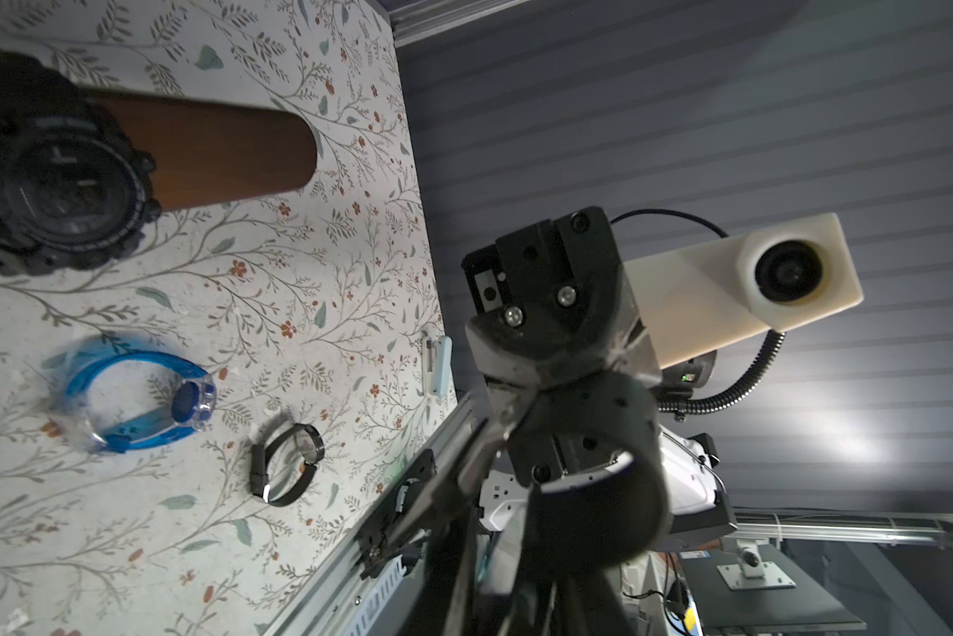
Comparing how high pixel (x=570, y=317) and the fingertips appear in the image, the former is higher.
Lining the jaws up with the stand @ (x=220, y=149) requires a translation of 148 mm to the left and 78 mm up.
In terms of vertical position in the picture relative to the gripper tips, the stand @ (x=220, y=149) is further up.
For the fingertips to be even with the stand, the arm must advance 138 mm.
